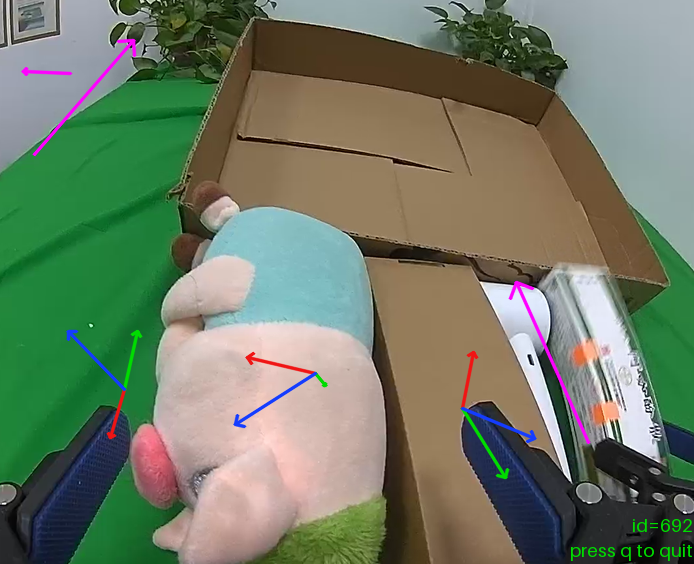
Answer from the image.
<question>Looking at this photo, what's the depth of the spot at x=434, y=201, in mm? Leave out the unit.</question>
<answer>387</answer>
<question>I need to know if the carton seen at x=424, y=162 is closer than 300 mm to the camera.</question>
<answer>no</answer>
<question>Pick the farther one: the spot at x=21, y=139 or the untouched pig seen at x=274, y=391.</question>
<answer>spot at x=21, y=139</answer>
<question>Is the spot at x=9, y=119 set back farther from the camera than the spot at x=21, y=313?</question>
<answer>yes</answer>
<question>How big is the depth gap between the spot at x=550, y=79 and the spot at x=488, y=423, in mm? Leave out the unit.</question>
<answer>910</answer>
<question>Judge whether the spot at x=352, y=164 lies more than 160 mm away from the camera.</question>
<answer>yes</answer>
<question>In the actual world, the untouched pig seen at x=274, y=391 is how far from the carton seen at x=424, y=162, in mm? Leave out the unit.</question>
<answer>355</answer>
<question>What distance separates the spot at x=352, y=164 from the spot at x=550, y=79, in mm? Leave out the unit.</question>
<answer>1016</answer>
